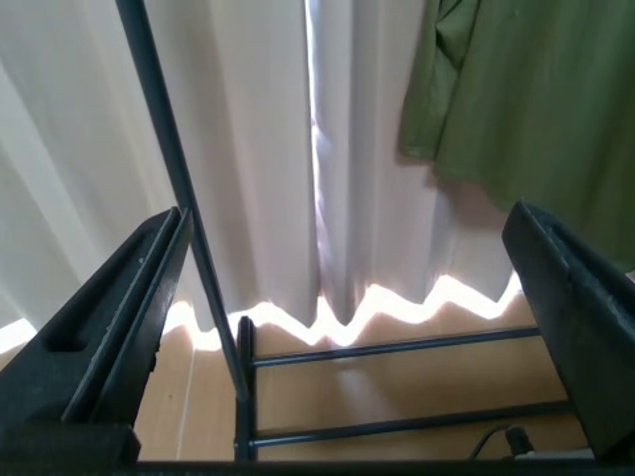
[request] depth from camera for the point at (547, 142)
Measure in centimeters.
[reply] 51.1
[request] Camera-to-point at (392, 128) range, in centimeters?
[reply] 65.7
[request] Distance of the point at (463, 77) from the lens, in centimeters?
[reply] 53.4
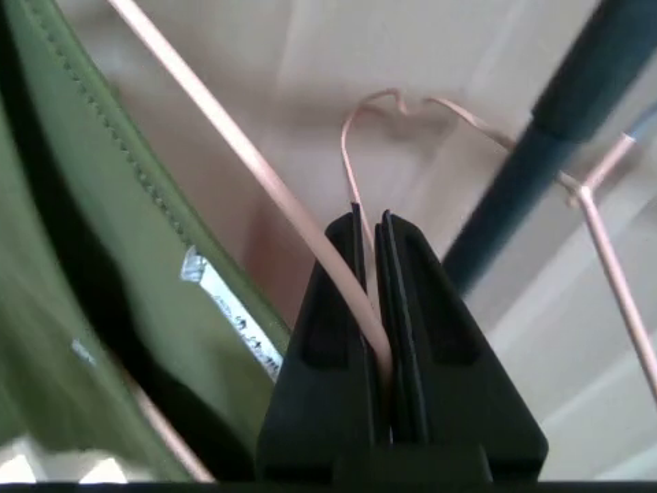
[request] depth from camera for the point at (397, 107)
Measure in centimeters.
[reply] 32.0
[request] Camera-to-point at (630, 226) range, in centimeters?
[reply] 42.3
[request] Distance of the point at (501, 207) from the lens, in centimeters?
[reply] 17.4
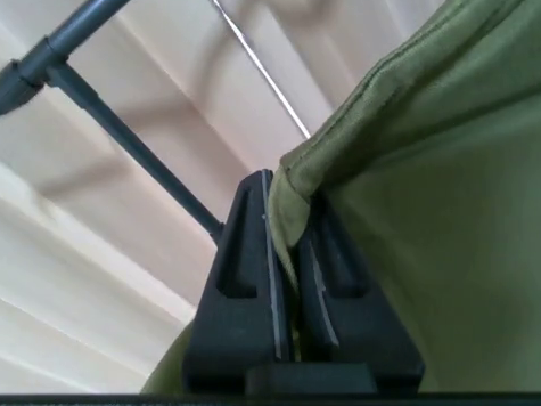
[request] depth from camera for the point at (97, 271)
Measure in centimeters.
[reply] 74.7
[request] Camera-to-point at (0, 355) range, in centimeters?
[reply] 77.3
[request] Distance of the point at (120, 19) from the lens, in centimeters?
[reply] 47.7
